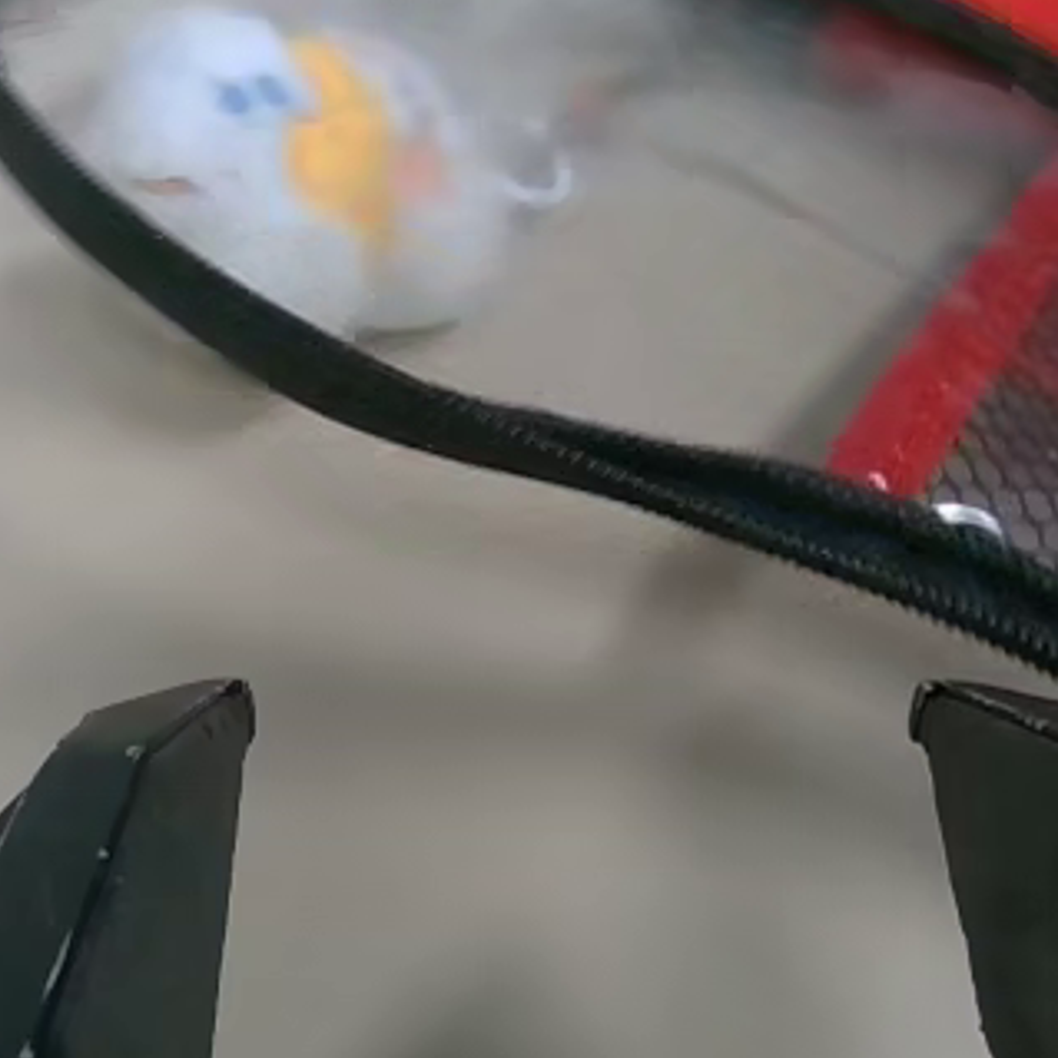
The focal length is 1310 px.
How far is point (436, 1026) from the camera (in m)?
0.116
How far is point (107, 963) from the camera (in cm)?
6.7
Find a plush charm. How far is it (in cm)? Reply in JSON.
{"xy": [316, 160], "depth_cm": 17.5}
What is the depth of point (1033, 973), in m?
0.084
